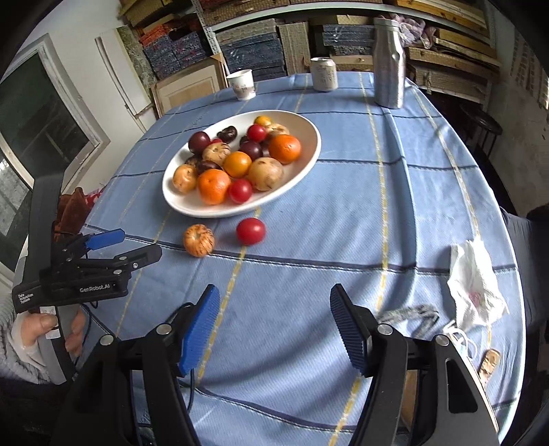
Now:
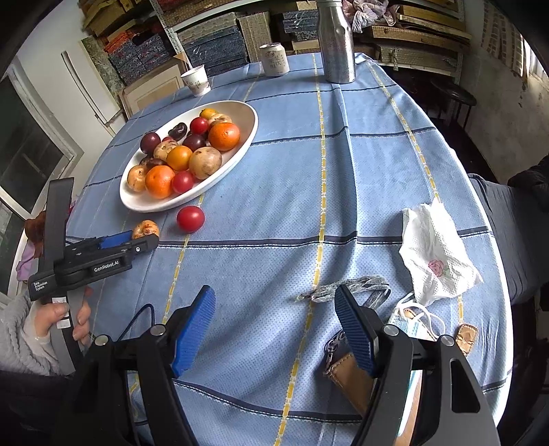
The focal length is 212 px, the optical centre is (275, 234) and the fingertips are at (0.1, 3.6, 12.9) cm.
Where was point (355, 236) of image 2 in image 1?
[415, 266]
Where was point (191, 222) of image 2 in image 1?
[253, 235]
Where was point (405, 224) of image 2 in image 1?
[454, 258]
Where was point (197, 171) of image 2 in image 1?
[258, 182]
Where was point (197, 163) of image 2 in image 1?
[260, 174]
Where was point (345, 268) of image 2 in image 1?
[405, 295]
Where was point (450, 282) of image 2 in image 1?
[484, 312]
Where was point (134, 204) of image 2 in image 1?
[180, 205]
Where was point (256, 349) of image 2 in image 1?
[317, 368]
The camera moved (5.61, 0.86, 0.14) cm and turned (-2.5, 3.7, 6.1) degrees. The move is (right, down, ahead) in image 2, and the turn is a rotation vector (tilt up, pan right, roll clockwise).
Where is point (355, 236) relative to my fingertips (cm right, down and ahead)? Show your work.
In image 1: (415, 266)
Lens distortion: too large to triangulate
Depth ≈ 18.1 cm
Right of the camera ≈ 7.2 cm
Down from the camera ≈ 0.2 cm
Offset = (right, down, depth) - fingertips = (7.2, 0.2, 18.1) - (0.1, 3.6, 12.9) = (7.1, -3.4, 5.2) cm
Between the fingers? no
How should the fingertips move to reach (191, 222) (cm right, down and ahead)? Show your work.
In image 1: (253, 235)
Lens distortion: too large to triangulate
Depth ≈ 22.5 cm
Right of the camera ≈ -9.5 cm
Down from the camera ≈ -1.3 cm
Offset = (right, down, depth) - fingertips = (-9.5, -1.3, 22.5) - (0.1, 3.6, 12.9) = (-9.6, -4.9, 9.6) cm
Between the fingers? no
